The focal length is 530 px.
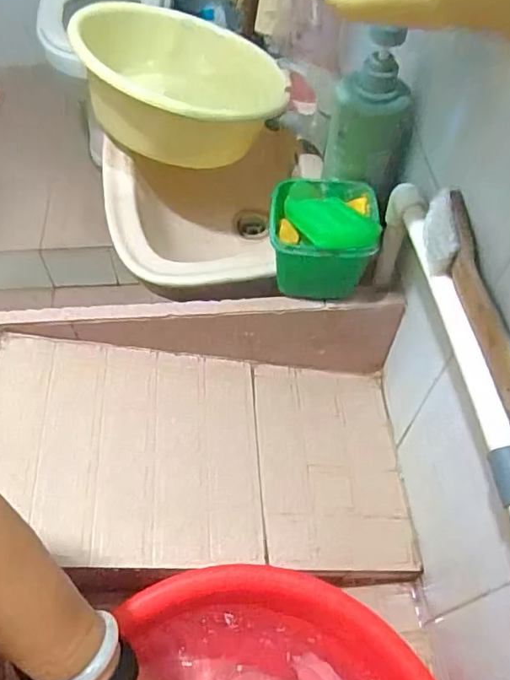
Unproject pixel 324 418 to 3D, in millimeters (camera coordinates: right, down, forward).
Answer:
(87, 101, 669)

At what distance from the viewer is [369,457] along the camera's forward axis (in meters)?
0.65

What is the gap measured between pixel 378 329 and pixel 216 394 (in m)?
0.22

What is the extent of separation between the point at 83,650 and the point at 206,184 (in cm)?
74.3

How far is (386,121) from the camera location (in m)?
0.57

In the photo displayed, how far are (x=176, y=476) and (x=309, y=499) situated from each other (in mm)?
156

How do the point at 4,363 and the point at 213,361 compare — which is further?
the point at 213,361

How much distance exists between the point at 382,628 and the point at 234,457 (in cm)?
23.3

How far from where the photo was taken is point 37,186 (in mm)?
1771

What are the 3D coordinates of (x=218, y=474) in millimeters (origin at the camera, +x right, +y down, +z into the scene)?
(-41, 153, 588)

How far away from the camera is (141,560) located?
0.50m

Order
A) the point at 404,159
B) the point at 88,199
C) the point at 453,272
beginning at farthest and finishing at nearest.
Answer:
the point at 88,199
the point at 404,159
the point at 453,272

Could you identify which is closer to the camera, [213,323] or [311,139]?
[213,323]

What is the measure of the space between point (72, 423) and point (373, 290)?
1.230 feet

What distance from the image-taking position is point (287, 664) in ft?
1.63

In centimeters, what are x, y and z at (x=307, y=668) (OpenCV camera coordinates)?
(5.3, 33.0, 50.4)

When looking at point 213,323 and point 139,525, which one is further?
point 213,323

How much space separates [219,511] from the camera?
56.0cm

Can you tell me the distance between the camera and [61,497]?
515mm

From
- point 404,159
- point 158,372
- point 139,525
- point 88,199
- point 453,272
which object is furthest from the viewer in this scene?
point 88,199

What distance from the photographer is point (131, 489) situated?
0.55 meters

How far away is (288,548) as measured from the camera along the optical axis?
55.6 centimetres

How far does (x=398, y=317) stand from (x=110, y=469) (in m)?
0.38
